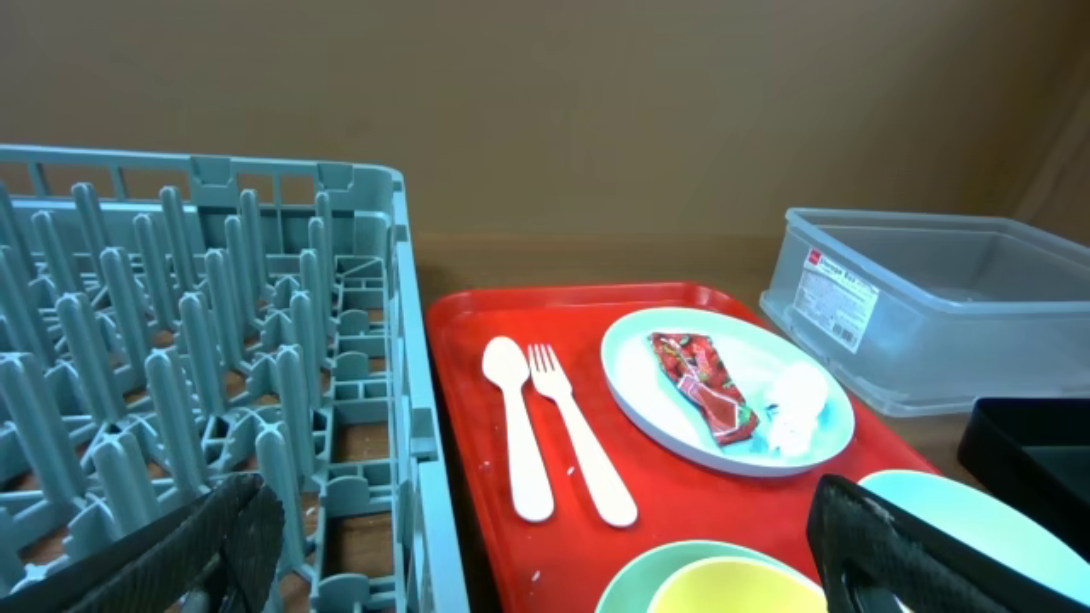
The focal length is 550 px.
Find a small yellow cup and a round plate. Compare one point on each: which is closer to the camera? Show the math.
Small yellow cup: pixel (724, 584), depth: about 19.0 cm
Round plate: pixel (758, 355), depth: about 46.4 cm
Depths: 19.0 < 46.4
Closer: small yellow cup
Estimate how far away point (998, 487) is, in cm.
36.4
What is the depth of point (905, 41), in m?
0.647
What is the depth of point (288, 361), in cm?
24.7
